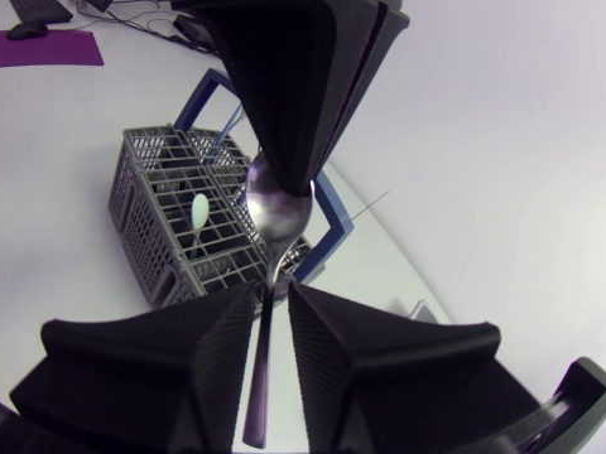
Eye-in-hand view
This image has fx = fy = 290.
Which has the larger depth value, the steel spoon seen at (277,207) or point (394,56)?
point (394,56)
